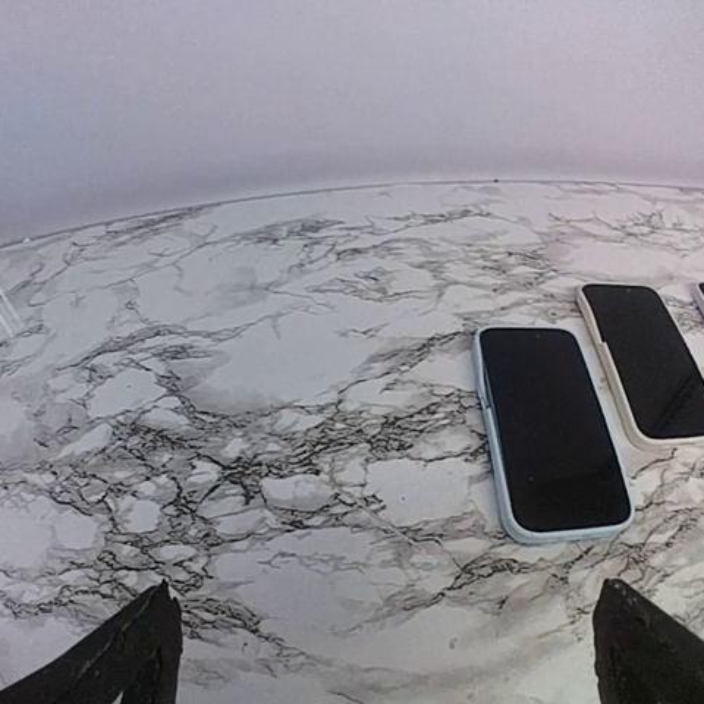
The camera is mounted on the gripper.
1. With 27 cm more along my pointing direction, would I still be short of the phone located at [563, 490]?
Nope.
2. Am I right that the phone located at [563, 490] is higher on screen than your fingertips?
Yep.
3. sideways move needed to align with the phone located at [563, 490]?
9.6 cm to the right.
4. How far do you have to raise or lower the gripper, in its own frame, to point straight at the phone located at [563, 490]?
7.8 cm down.
